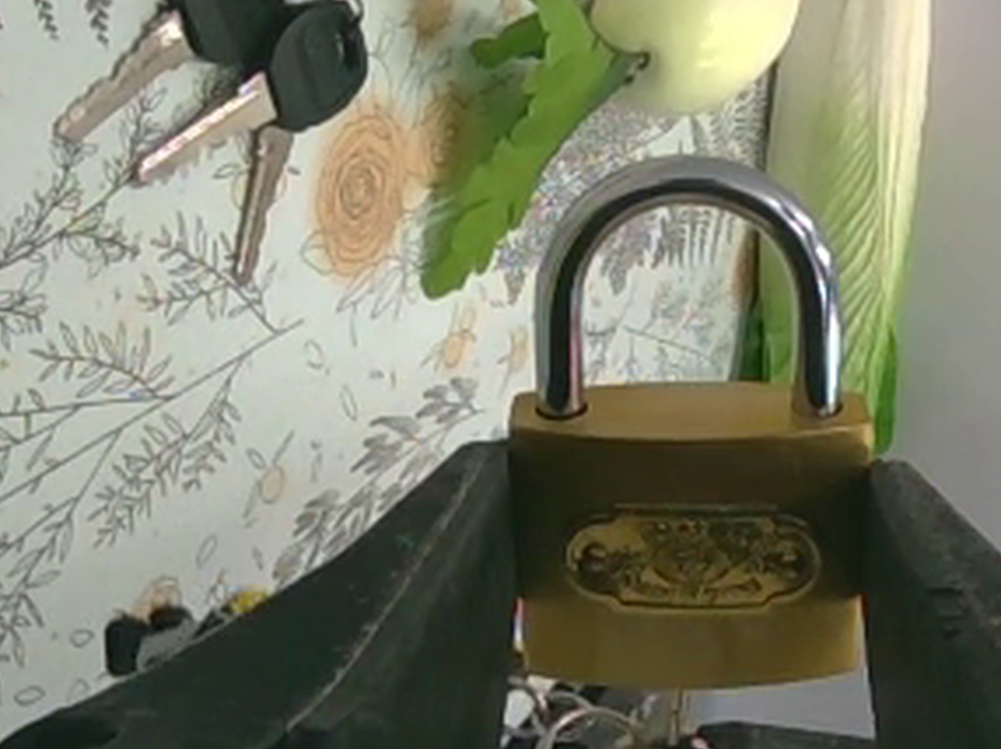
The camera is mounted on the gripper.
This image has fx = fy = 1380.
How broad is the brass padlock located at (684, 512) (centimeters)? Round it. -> around 4 centimeters
